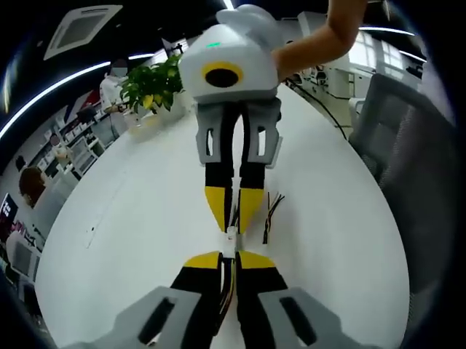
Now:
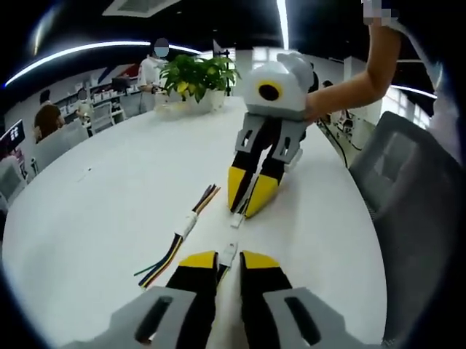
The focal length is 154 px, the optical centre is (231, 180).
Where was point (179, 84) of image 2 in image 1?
[144, 99]
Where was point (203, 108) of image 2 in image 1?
[176, 114]
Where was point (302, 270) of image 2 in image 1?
[334, 274]
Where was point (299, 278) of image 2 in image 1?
[333, 282]
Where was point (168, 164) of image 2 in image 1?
[168, 199]
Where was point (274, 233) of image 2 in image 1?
[301, 248]
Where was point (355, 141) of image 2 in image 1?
[333, 90]
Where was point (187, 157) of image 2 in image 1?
[183, 183]
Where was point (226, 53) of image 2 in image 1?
[179, 46]
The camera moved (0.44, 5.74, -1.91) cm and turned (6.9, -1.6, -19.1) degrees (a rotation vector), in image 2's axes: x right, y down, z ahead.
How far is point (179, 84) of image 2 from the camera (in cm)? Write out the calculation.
In image 1: (144, 99)
Lens distortion: too large to triangulate
Depth by eye ≈ 54.4 cm
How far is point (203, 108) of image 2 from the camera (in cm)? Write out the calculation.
In image 1: (176, 114)
Lens distortion: too large to triangulate
Depth by eye ≈ 65.6 cm
